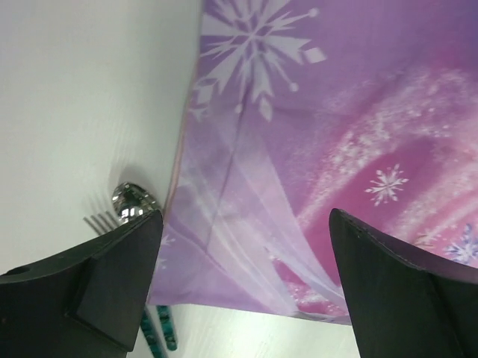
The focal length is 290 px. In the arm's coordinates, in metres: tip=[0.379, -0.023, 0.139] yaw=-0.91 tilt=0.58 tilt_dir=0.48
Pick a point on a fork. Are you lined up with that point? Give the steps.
Fork: at (103, 223)
Where the gripper would land: (230, 161)
Error right in the picture ≈ -0.122 m
Error up in the picture ≈ -0.056 m
Picture right, in the arm's axes = (cos(yaw), sin(yaw)) = (cos(-0.91), sin(-0.91)) = (0.614, -0.790)
Picture up, in the arm's axes = (-sin(yaw), cos(yaw)) = (0.790, 0.614)
Move = error right · picture right + error up · picture up = -0.122 · (0.614, -0.790) + (-0.056) · (0.790, 0.614) = (-0.119, 0.062) m
Target = tip + move = (0.379, -0.023) + (-0.119, 0.062) = (0.260, 0.039) m
Distance to move = √((-0.119)² + 0.062²) = 0.134 m
Lined up (within 0.02 m)? 0.134 ≥ 0.02, so no
